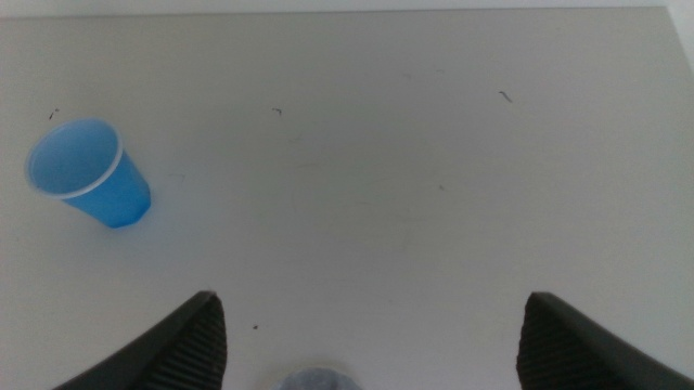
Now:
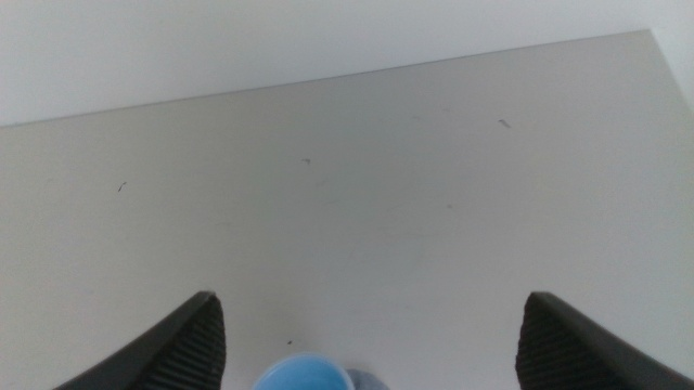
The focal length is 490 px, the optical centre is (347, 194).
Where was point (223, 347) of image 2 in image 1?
on the gripper
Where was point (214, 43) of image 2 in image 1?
out of view
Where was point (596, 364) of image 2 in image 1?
on the gripper
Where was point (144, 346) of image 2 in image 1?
on the gripper
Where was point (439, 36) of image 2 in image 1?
out of view
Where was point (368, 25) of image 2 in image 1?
out of view
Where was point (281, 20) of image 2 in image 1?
out of view
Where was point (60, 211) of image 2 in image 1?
out of view
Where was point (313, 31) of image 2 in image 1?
out of view
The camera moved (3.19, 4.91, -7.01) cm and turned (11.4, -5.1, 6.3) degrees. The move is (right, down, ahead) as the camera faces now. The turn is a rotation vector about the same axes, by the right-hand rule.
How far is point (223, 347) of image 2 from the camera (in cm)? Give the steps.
Same point in image 1: it moves with the camera, so can't triangulate
Depth ≈ 11.7 cm
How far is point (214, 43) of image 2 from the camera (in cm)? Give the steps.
Same point in image 1: out of view, so can't triangulate
Depth ≈ 55.6 cm
